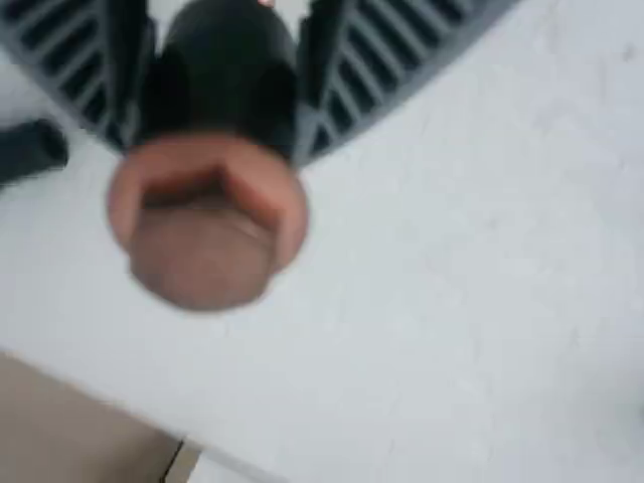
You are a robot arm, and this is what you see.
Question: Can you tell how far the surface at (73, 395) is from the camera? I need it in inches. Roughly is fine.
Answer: 11 in

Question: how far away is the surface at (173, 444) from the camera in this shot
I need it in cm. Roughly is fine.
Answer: 26 cm

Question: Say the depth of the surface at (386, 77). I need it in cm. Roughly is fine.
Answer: 10 cm

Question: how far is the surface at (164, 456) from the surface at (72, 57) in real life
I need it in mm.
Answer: 222 mm

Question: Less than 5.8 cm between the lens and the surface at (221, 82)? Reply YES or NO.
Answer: NO

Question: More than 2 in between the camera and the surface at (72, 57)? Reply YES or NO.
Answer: YES

